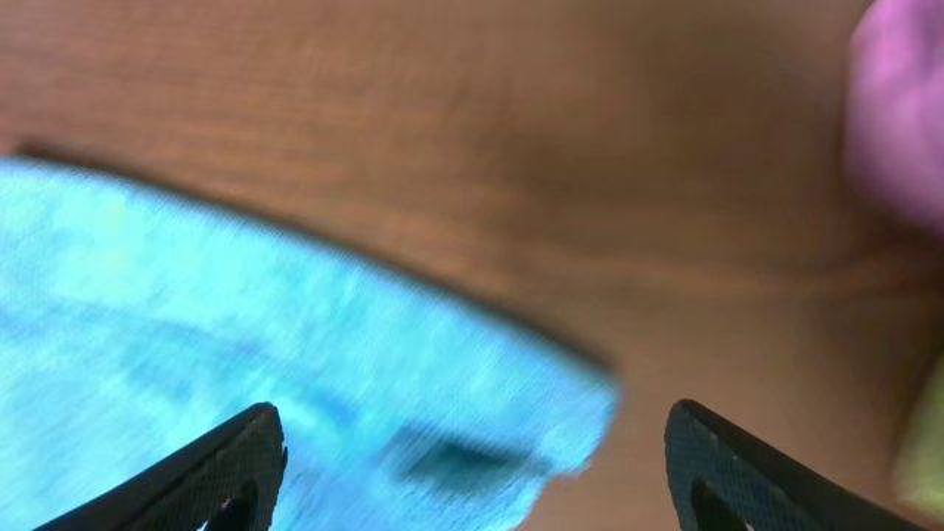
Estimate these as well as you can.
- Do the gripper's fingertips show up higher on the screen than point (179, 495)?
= yes
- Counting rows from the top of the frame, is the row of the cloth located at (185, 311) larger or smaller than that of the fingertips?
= smaller
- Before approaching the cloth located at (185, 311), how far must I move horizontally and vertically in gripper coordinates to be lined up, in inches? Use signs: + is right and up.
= [-5.3, -1.7]
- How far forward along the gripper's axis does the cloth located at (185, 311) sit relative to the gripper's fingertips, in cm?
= 12.3
